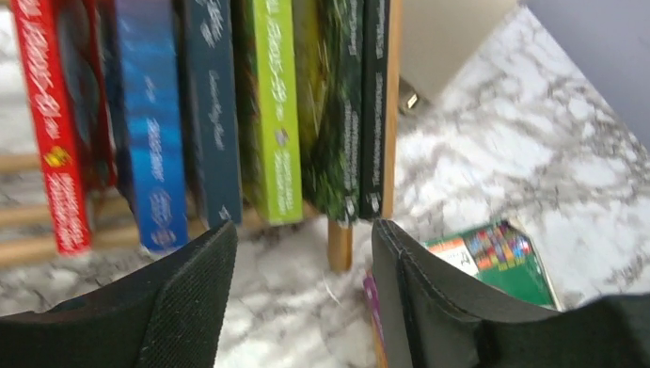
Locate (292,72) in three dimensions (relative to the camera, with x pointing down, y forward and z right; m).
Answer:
(-0.064, 0.234, -0.019)

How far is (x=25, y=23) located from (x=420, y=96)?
1.228ft

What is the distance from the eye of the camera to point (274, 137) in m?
0.242

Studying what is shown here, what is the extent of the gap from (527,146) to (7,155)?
0.570 metres

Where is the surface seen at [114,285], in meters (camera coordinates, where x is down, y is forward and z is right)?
(0.022, 0.087, -0.045)

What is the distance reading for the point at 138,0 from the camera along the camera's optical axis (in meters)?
0.184

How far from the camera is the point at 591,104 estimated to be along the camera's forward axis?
63.9 cm

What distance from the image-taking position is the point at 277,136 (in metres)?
0.243

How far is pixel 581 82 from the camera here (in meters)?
0.663

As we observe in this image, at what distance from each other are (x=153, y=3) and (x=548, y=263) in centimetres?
46.2

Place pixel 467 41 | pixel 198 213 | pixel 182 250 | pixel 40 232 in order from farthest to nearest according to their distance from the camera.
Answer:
pixel 467 41
pixel 40 232
pixel 198 213
pixel 182 250

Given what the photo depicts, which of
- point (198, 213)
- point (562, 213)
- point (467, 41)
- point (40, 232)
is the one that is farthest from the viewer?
point (562, 213)

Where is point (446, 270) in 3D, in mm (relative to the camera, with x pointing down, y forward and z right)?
(20, 95, 28)

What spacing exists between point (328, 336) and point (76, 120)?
25.2 cm

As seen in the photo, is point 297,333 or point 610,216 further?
point 610,216

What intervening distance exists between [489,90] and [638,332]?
0.605m

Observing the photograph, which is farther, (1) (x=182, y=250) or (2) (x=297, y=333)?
(2) (x=297, y=333)

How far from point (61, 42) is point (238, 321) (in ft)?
0.771

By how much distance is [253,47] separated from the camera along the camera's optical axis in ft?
0.745

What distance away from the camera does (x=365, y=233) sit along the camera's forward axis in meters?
0.409

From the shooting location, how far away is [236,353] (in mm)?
322

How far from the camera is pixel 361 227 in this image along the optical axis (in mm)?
412

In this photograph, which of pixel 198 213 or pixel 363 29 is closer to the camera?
pixel 363 29
